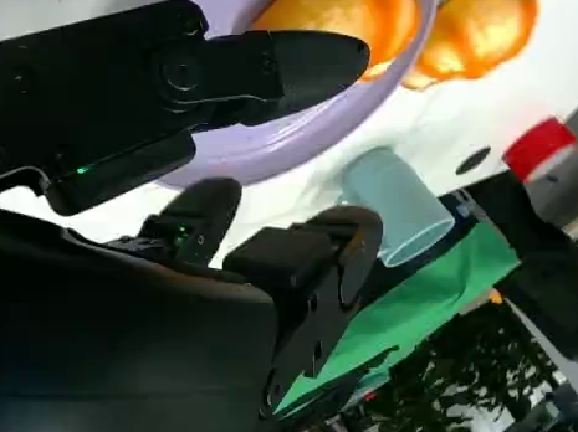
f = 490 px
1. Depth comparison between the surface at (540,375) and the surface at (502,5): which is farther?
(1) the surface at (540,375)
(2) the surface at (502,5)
1
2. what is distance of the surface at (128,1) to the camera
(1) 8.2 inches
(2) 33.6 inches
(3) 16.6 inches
1
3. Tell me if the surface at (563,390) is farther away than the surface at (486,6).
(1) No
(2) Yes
2
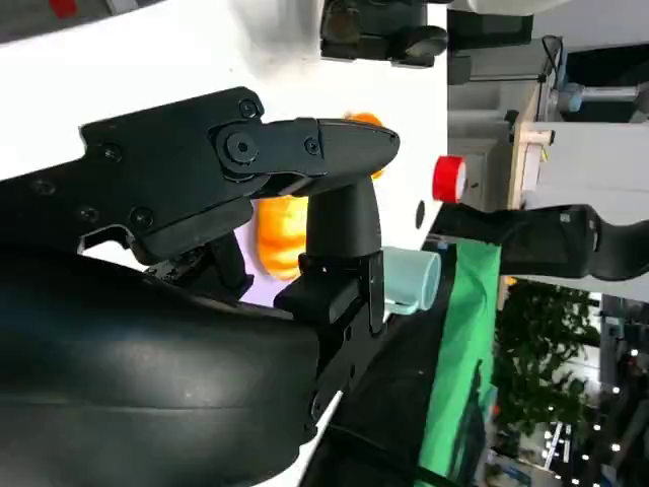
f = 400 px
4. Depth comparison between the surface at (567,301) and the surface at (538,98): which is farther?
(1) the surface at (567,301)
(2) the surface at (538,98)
1
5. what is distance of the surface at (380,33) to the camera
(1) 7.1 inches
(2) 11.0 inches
2
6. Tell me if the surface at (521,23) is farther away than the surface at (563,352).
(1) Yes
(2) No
2
